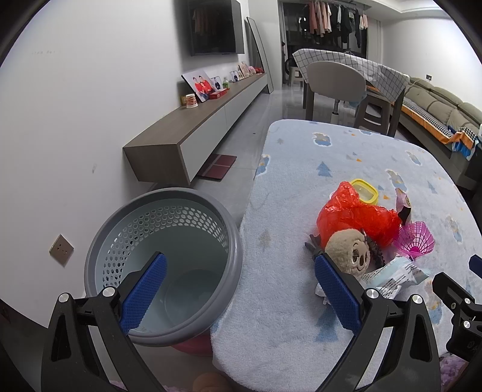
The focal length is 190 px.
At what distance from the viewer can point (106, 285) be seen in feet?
0.772

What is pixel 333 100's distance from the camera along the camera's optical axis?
2.572m

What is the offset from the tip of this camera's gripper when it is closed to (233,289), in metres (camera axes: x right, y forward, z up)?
(-0.009, 0.068, -0.067)

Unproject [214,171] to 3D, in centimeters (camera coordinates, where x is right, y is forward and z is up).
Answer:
(-16.4, 111.7, 18.4)

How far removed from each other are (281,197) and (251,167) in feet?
2.802

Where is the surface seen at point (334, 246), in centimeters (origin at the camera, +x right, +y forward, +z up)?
(10.1, 17.7, -4.7)

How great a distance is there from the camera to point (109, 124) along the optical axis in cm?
59.2

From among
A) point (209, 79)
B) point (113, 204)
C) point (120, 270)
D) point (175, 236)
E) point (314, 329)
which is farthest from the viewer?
point (209, 79)

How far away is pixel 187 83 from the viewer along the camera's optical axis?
0.966 metres

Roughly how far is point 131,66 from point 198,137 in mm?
525

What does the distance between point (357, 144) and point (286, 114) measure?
5.605 ft

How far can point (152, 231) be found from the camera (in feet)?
1.166

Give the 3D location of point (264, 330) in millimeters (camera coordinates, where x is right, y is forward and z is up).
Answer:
(26, 167, -142)

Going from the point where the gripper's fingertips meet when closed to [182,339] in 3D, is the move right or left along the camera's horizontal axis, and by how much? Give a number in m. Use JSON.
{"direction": "left", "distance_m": 0.064}

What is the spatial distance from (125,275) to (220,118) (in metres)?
0.937

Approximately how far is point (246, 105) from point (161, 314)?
1.637 m

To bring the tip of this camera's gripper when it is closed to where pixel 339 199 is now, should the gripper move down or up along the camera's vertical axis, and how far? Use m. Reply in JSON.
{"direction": "up", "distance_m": 0.039}

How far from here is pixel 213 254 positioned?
38.5cm

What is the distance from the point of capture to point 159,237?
1.212 feet

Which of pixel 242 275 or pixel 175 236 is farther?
pixel 175 236

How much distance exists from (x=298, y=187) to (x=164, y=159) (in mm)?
569

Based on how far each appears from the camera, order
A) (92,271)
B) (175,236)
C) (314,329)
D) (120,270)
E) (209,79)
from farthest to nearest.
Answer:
(209,79)
(175,236)
(120,270)
(92,271)
(314,329)

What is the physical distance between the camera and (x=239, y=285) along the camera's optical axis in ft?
0.690

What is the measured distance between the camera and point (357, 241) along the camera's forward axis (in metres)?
0.177

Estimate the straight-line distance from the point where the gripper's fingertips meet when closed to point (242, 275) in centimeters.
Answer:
10.6

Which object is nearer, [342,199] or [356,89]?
[342,199]
